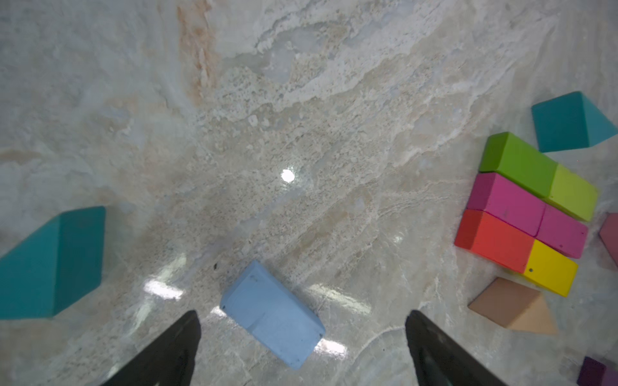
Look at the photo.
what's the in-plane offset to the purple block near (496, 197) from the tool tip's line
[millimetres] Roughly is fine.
right by 145 mm and up by 14 mm
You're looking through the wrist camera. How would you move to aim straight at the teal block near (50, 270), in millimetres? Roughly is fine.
left by 104 mm and up by 23 mm
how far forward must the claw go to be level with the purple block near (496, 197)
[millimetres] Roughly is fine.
~82 mm
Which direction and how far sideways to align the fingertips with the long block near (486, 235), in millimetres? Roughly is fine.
right by 136 mm
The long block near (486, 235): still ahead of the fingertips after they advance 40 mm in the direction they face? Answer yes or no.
yes
